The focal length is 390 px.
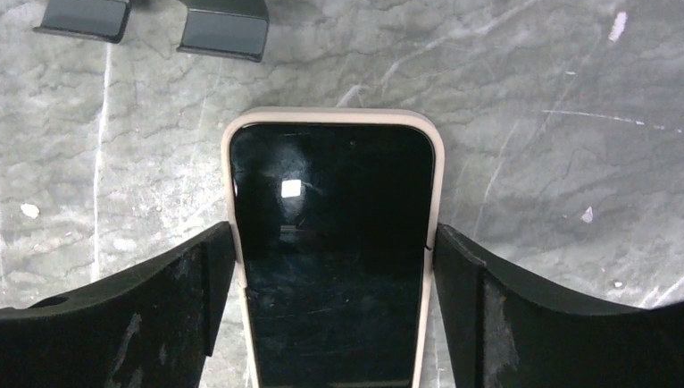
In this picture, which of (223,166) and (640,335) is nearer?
(640,335)

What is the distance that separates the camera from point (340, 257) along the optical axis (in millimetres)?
145

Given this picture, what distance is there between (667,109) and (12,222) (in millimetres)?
254

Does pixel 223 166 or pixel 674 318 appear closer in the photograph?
pixel 674 318

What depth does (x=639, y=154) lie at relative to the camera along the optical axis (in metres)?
0.132

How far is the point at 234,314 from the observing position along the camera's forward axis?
177 millimetres

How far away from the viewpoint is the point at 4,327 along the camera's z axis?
0.154ft

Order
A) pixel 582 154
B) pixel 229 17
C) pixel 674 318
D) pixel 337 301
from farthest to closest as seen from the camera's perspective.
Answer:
pixel 337 301 > pixel 582 154 > pixel 229 17 > pixel 674 318

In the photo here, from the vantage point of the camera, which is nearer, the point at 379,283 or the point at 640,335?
the point at 640,335

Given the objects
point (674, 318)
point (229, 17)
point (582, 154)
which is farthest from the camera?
point (582, 154)

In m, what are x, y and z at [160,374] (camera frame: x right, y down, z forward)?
(-0.040, 0.040, 0.086)

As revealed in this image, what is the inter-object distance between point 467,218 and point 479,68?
0.183 ft

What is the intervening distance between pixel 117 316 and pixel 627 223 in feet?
0.546

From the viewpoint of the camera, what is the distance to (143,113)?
0.458 ft

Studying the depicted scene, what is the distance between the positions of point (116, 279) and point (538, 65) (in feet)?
0.445

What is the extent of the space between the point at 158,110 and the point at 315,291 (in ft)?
0.292

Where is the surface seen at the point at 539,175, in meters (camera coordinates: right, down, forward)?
(0.072, -0.007, 0.139)

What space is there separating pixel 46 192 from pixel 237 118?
93 millimetres

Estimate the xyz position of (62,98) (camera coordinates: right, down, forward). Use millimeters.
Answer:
(-101, -34, 139)

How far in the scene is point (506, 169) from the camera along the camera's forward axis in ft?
0.455

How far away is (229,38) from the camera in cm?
11.3

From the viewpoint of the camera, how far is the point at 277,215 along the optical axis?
140 millimetres

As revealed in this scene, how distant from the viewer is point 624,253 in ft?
0.491
